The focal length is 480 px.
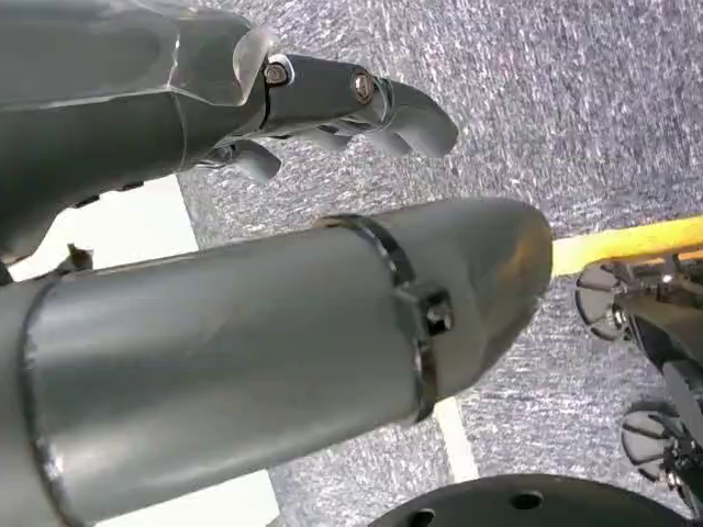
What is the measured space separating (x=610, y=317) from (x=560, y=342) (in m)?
0.098

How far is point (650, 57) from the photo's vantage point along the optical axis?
0.452 m

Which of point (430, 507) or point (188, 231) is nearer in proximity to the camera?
point (430, 507)

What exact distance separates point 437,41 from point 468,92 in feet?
0.241

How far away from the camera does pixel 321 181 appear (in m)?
0.720

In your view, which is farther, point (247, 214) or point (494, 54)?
point (247, 214)

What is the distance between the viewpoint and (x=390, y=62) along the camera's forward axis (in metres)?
0.611

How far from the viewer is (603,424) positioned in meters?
0.551

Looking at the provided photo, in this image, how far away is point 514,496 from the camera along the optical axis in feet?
0.440

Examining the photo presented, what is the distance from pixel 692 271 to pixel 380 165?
1.209 feet

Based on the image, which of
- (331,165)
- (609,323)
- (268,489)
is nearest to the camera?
(609,323)

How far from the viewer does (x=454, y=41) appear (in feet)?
1.830

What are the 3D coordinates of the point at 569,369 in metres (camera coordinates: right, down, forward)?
(0.251, 0.123, 0.561)

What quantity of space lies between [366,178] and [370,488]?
52.8 cm

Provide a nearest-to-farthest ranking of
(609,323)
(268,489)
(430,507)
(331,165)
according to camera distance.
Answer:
(430,507) → (609,323) → (331,165) → (268,489)

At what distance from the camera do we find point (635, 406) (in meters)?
0.526

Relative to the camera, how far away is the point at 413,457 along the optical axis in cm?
74.6

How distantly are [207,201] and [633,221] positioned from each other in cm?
69.8

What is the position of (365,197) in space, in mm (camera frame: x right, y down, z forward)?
(18, -94, 678)

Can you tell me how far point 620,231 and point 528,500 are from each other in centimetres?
43.6

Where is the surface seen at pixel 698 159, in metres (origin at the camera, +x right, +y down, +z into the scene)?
(0.314, -0.094, 0.446)

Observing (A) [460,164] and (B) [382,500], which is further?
(B) [382,500]

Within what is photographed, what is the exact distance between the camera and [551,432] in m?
0.592
